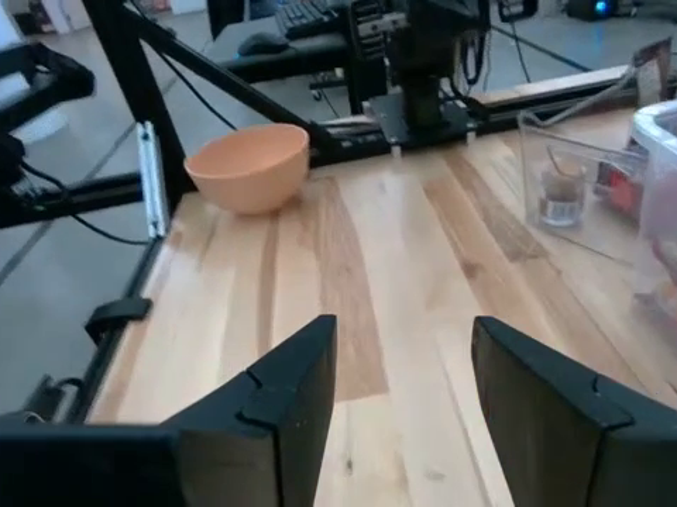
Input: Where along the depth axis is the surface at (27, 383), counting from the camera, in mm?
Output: The depth is 1666 millimeters.
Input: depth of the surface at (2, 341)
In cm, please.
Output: Roughly 190.5 centimeters.
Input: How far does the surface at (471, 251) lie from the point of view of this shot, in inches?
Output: 17.4 inches from the camera.
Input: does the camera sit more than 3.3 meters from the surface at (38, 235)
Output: No
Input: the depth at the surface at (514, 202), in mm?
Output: Its depth is about 499 millimeters.
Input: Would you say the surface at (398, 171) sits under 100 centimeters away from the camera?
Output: Yes
